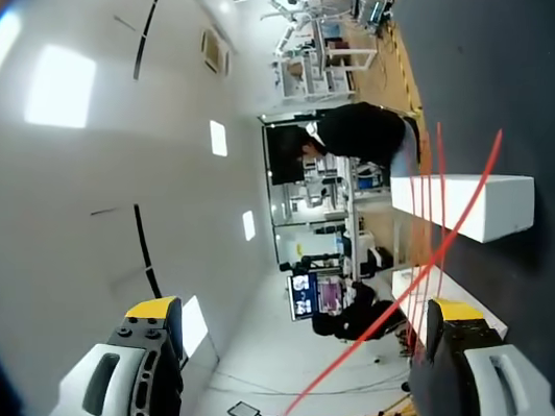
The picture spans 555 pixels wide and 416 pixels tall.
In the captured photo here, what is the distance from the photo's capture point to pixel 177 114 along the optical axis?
2463mm

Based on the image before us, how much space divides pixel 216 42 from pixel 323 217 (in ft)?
16.58

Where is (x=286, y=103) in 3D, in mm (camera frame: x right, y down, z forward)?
(149, -2336, 4550)

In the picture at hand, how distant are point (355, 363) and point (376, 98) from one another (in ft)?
12.12

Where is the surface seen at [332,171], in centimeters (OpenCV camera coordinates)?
(54.0, -36.5, 211.9)

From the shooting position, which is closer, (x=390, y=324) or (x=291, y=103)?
(x=390, y=324)

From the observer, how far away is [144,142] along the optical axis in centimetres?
187.8

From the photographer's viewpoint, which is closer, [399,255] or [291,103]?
[399,255]

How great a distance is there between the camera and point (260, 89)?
14.769 ft

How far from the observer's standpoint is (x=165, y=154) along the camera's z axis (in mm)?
2254

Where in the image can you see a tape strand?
[433, 262]

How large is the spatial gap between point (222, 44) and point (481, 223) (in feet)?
16.65

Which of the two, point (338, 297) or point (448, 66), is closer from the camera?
point (448, 66)

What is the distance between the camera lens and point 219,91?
370.7cm

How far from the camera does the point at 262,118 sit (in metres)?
5.75

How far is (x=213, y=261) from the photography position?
3229mm

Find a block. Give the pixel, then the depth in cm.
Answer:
(462, 201), 17.7 cm

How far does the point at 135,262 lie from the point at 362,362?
2.85 metres

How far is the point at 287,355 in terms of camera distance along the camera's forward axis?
105.16 inches
